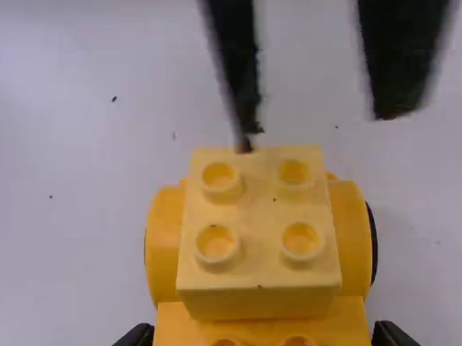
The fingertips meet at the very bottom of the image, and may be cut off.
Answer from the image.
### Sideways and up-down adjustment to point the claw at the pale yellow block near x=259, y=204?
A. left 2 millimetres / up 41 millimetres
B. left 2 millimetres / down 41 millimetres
A

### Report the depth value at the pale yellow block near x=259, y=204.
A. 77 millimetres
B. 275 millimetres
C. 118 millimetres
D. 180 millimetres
A

